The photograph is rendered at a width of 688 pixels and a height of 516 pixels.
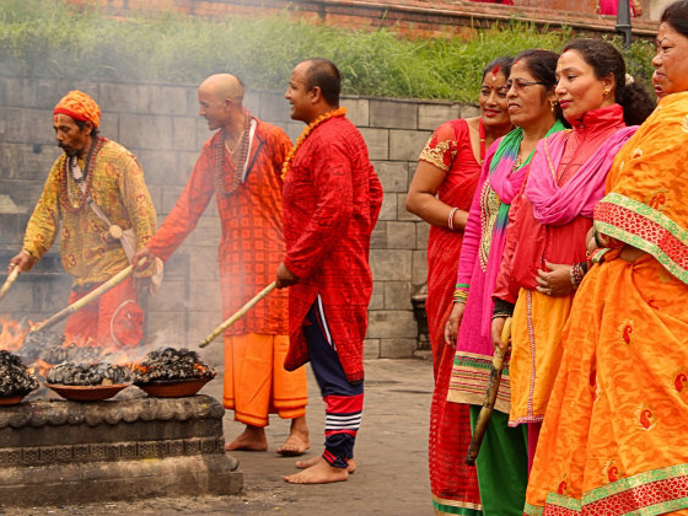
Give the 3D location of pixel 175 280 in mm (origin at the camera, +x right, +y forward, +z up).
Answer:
(-1528, 10522, -206)

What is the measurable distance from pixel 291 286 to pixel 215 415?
2.86ft

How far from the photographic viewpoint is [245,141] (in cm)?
701

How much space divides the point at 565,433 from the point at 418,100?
8.60 m

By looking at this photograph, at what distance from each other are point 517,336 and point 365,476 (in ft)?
7.76

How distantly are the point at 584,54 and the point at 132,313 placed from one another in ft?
11.6

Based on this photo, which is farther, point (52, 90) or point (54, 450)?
point (52, 90)

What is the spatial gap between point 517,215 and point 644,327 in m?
0.94

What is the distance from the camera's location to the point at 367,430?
772 cm

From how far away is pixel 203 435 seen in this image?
5.71m

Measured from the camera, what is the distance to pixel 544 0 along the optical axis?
56.1ft

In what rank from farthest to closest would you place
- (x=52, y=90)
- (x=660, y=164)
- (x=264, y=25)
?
(x=264, y=25) > (x=52, y=90) > (x=660, y=164)

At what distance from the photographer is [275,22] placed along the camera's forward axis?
1216 centimetres

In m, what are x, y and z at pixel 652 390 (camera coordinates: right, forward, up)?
(0.91, 3.44, -0.39)

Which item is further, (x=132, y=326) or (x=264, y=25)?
(x=264, y=25)

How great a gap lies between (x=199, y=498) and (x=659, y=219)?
2.95m

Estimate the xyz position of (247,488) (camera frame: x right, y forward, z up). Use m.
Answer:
(-0.49, 5.89, -1.17)

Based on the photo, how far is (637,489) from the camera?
11.0 ft

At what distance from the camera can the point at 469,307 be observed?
471cm

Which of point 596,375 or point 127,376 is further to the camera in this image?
point 127,376

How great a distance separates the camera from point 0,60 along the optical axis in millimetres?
10200

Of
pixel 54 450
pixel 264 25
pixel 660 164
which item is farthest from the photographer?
pixel 264 25

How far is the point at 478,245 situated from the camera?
487 centimetres
